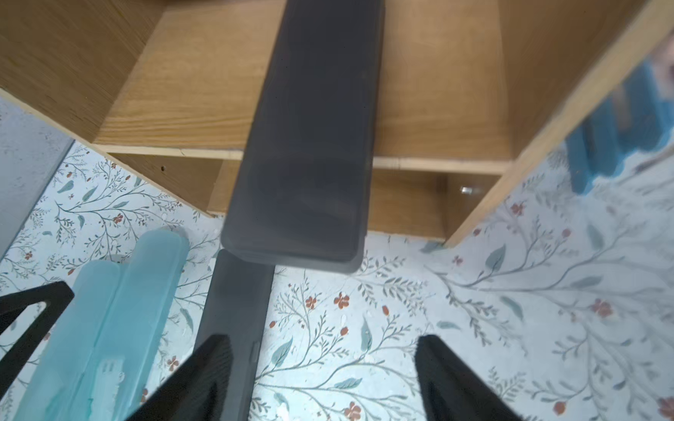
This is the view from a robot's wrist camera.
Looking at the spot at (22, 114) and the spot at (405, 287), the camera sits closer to the spot at (405, 287).
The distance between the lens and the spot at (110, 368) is 29.3 centimeters.
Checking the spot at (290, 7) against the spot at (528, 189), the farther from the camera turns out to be the spot at (528, 189).
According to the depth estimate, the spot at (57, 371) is 29.8 centimeters from the camera.
